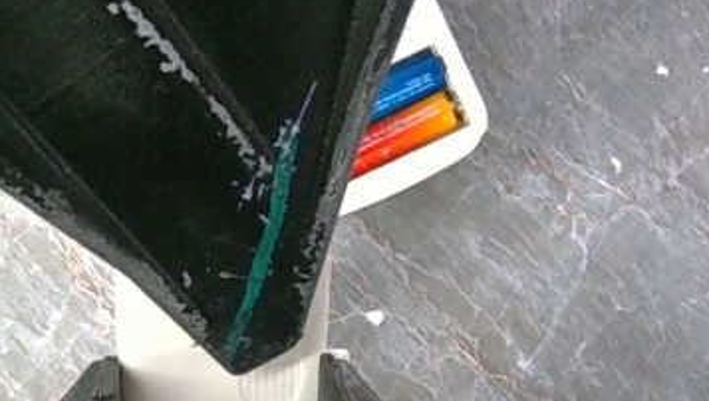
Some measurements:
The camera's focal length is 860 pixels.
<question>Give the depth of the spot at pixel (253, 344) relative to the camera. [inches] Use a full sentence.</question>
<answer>The range from the camera to the spot at pixel (253, 344) is 4.9 in.</answer>
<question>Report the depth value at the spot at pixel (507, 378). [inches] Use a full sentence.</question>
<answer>The z-distance from the camera to the spot at pixel (507, 378) is 9.1 in.</answer>
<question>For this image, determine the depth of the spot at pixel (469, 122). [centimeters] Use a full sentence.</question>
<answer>The distance from the camera to the spot at pixel (469, 122) is 21.8 cm.</answer>
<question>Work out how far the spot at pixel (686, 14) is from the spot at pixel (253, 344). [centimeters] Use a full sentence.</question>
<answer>Measured point to point, the spot at pixel (686, 14) and the spot at pixel (253, 344) are 16.4 cm apart.</answer>
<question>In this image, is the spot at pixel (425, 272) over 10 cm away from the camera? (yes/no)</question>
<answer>Yes</answer>
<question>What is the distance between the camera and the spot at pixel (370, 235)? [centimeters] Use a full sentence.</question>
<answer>The distance between the lens and the spot at pixel (370, 235) is 23.1 cm.</answer>
